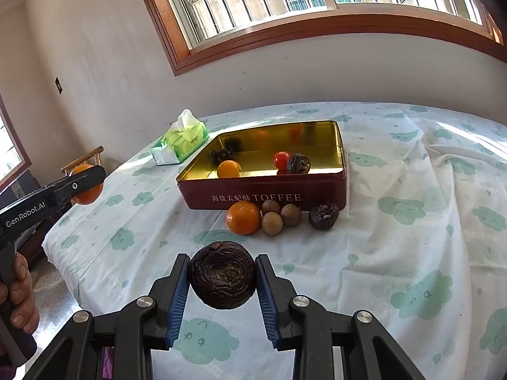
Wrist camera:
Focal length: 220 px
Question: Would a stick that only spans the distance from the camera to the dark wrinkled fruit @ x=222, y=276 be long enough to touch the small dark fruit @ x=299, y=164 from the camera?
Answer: no

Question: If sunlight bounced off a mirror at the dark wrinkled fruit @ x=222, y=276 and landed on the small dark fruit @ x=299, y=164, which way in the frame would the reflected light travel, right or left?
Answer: right

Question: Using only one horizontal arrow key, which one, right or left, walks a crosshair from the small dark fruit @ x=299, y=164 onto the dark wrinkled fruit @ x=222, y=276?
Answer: left

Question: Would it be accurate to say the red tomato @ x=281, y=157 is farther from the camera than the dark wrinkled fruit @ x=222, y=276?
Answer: yes

